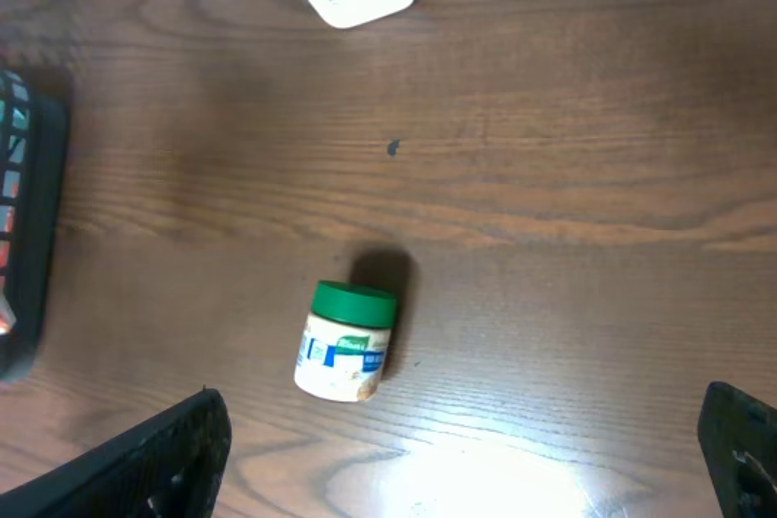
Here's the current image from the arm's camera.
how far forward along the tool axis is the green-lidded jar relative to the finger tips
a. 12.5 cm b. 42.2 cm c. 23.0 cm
c.
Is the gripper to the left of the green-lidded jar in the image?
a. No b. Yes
a.
